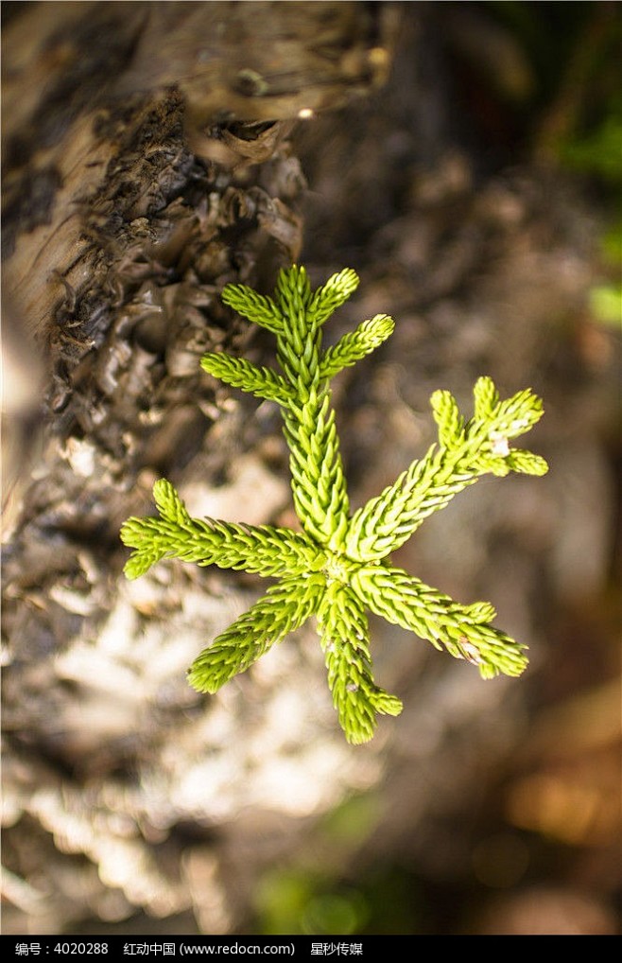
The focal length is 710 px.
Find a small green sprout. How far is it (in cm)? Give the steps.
Location: (329, 531)
Endpoints: (325, 284), (356, 743)
Size in pixels = sqrt((356 - 325)^2 + (743 - 284)^2) = 460 px
Actual size: about 11.0 cm
Depth = focal length * actual size / size in pixels = 710 * 11.0 / 460 = 17.0 cm
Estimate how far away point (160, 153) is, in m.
0.162
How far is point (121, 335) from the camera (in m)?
0.175
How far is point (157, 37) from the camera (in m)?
0.188
